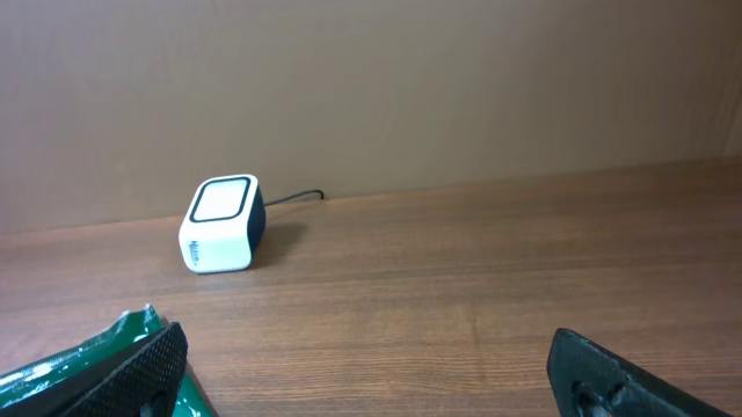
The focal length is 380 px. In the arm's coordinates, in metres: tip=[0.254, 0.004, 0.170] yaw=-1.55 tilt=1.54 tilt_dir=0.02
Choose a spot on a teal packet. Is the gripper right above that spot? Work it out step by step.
Teal packet: pixel (31, 378)
Going straight down, the gripper lands: below the picture
Error right in the picture ≈ -0.324 m
Error up in the picture ≈ 0.160 m
Picture right, in the arm's axes = (cos(yaw), sin(yaw)) = (cos(-1.55), sin(-1.55)) = (0.021, -1.000)
Picture up, in the arm's axes = (-sin(yaw), cos(yaw)) = (1.000, 0.021)
Move = error right × picture right + error up × picture up = -0.324 × (0.021, -1.000) + 0.160 × (1.000, 0.021) = (0.153, 0.327) m
Goal = tip + move = (0.254, 0.004) + (0.153, 0.327) = (0.407, 0.331) m
Distance to move = √(0.153² + 0.327²) = 0.361 m
Lined up (within 0.02 m)? 0.361 ≥ 0.02, so no
